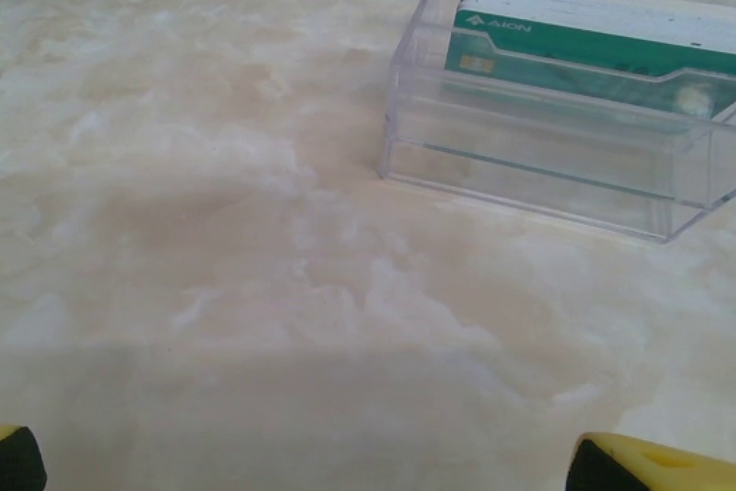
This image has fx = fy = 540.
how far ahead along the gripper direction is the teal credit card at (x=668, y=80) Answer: about 9.5 cm
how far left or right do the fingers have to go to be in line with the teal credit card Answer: 10.7 cm right
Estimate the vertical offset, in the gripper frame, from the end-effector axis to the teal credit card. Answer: 5.1 cm up
